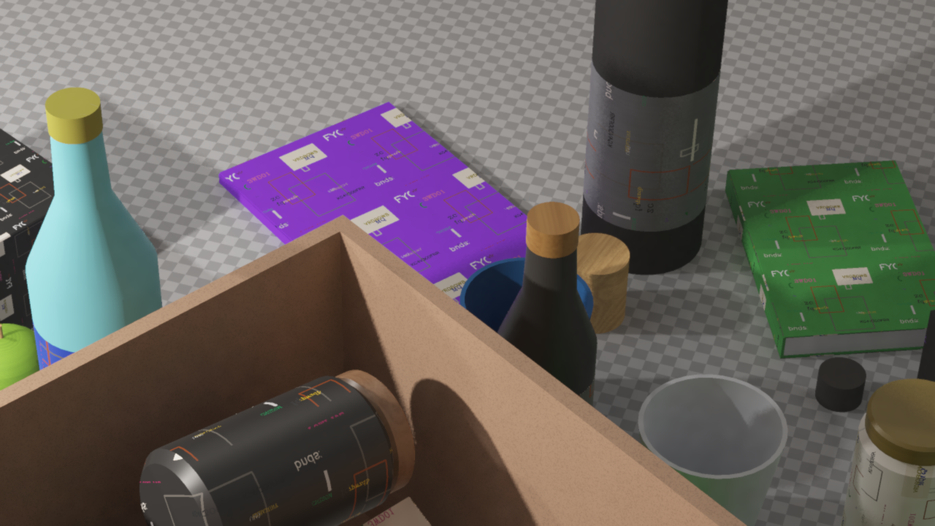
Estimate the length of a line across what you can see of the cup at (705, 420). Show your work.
Actual size ≈ 9.2 cm
Edges: (660, 385), (774, 473)
Size in pixels = √((774 - 660)² + (473 - 385)²) = 144 px
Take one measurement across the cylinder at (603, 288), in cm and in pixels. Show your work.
Actual size ≈ 6.8 cm
Edges: (603, 234), (603, 332)
Size in pixels = 332 - 234 = 98 px
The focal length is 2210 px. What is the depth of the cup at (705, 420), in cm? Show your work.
Distance = focal length × actual size / size in pixels = 2210 × 9.2 / 144 = 141.2 cm
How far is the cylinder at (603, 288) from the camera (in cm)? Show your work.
Distance = focal length × actual size / size in pixels = 2210 × 6.8 / 98 = 153.3 cm
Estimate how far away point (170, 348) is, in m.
1.212
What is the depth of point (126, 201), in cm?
162.9
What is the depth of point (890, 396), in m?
1.291
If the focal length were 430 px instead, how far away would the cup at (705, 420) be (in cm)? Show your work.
Distance = focal length × actual size / size in pixels = 430 × 9.2 / 144 = 27.5 cm
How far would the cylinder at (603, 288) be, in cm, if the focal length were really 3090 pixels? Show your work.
Distance = focal length × actual size / size in pixels = 3090 × 6.8 / 98 = 214.4 cm
